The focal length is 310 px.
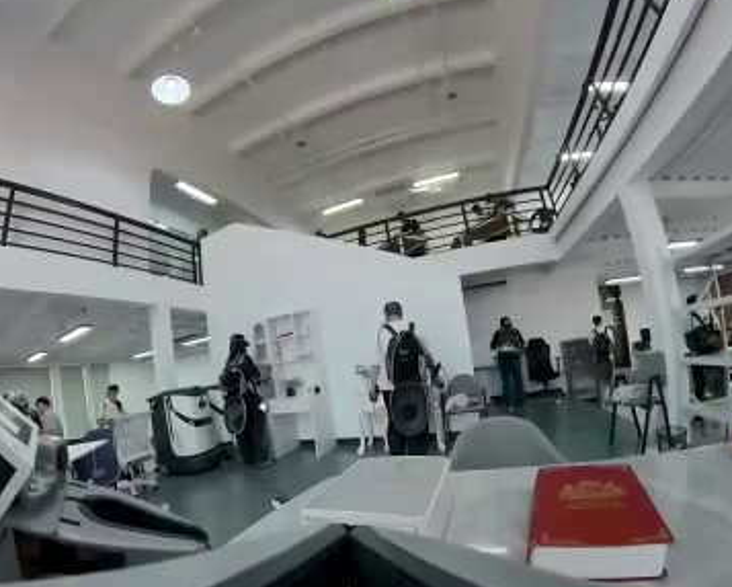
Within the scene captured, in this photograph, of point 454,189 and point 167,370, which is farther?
point 454,189

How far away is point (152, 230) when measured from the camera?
13.775 ft

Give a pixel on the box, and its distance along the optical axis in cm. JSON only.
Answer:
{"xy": [384, 491], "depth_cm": 42.4}

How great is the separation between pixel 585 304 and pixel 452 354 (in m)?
3.08

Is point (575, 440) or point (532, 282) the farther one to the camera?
point (532, 282)

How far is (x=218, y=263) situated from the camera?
459.7 centimetres

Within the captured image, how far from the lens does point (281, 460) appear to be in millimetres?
3231

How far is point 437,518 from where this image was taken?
1.221ft

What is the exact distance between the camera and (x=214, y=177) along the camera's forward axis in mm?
5519

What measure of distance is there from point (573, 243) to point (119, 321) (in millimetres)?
6647

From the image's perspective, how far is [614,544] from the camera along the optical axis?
218 mm

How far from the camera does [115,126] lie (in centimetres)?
388.1

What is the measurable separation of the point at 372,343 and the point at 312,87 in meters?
4.45

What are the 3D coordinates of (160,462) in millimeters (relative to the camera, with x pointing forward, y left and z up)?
(2902, 2500, -1921)

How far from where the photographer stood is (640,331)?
4.40 metres

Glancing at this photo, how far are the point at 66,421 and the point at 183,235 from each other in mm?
4010

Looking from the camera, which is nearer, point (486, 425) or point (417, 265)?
point (486, 425)

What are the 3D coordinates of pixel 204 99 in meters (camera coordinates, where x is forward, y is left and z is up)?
(4.773, 2.669, 3.459)
